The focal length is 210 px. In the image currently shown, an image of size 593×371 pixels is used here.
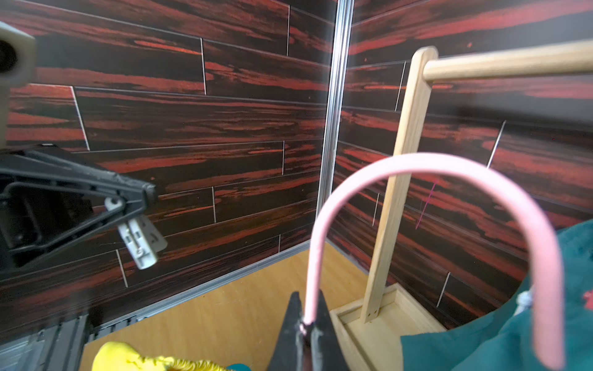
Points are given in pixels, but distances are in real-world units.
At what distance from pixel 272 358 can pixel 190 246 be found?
64.3 centimetres

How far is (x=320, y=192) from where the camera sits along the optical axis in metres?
0.837

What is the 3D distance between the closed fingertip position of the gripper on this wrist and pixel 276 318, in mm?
528

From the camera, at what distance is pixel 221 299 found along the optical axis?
0.577m

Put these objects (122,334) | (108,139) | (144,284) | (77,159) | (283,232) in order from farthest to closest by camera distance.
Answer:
(283,232) > (144,284) > (122,334) > (108,139) > (77,159)

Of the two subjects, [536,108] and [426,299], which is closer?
[536,108]

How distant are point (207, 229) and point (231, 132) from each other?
28.0 centimetres

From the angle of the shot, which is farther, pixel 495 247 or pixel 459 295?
pixel 459 295

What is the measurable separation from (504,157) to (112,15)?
2.575 ft

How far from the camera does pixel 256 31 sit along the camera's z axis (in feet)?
1.737

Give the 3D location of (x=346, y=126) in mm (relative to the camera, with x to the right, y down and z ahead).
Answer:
(161, -184, 719)

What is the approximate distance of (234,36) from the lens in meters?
0.506

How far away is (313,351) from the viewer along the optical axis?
0.209 ft

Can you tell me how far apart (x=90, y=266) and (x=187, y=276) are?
226 millimetres

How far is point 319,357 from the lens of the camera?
61 mm

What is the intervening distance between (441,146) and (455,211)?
0.147m

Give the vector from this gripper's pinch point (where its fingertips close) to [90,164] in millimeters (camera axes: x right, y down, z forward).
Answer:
(-148, -63, 50)

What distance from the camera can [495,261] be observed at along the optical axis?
0.441 meters

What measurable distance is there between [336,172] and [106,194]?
0.708 m

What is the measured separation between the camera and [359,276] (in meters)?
0.691

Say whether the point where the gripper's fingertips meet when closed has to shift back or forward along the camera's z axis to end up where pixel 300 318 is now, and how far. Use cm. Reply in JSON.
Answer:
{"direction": "back", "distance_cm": 1.8}

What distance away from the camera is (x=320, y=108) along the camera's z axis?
0.718 metres

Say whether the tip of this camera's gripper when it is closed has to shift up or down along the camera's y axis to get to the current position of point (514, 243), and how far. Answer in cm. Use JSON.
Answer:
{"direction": "down", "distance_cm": 6.0}

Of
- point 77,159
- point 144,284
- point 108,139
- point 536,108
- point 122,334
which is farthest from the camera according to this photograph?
point 144,284

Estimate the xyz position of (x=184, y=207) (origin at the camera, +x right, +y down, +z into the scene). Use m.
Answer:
(-0.316, 0.061, 0.567)

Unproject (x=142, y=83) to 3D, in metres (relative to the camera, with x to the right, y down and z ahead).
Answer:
(-0.334, -0.197, 0.438)

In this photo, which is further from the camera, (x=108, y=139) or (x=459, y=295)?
(x=459, y=295)
